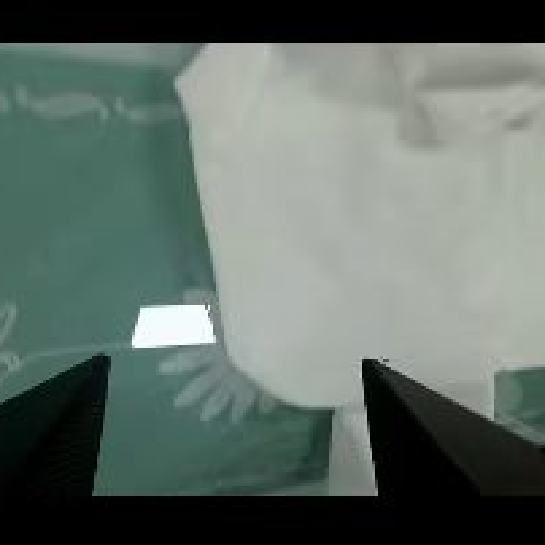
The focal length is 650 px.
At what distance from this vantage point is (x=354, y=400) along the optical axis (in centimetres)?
39.6

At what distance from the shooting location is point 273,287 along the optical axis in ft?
1.063

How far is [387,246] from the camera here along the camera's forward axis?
1.158ft

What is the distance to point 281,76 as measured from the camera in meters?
0.279

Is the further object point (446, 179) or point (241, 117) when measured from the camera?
point (446, 179)

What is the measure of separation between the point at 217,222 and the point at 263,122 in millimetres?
48

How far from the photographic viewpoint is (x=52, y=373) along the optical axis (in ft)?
0.922

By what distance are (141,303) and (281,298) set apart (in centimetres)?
7.6

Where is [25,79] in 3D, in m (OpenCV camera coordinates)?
(-0.087, -0.068, 0.225)

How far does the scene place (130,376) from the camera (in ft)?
0.993

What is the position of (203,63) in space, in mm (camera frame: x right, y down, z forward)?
(-27, -83, 258)

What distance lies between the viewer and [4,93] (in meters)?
0.223

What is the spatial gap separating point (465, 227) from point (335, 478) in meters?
0.179

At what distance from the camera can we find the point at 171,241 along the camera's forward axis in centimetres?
28.2

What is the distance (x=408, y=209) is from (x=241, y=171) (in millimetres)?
108

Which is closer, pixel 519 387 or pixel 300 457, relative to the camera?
pixel 300 457

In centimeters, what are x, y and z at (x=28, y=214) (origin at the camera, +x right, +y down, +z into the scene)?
(-9.3, -2.2, 24.4)

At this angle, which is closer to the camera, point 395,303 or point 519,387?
point 395,303

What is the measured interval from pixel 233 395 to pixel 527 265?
0.218m

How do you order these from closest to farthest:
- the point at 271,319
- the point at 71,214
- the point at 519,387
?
the point at 71,214 < the point at 271,319 < the point at 519,387

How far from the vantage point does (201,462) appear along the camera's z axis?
0.355 m

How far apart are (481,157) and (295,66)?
13.7 cm

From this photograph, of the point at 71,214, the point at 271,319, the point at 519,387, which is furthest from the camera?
the point at 519,387
